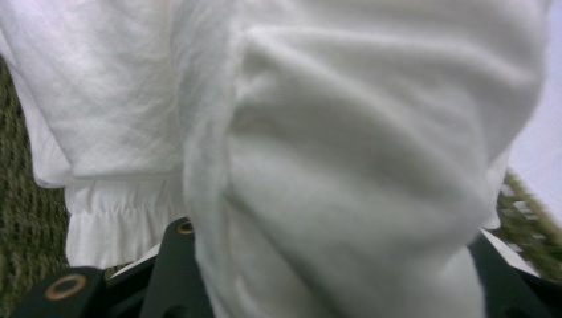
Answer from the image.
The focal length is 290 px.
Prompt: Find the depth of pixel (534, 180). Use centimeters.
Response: 26.0 centimeters

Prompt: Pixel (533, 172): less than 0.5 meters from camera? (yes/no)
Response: yes

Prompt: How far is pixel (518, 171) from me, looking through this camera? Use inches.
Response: 10.4 inches

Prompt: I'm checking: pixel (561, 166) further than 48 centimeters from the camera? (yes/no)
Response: no

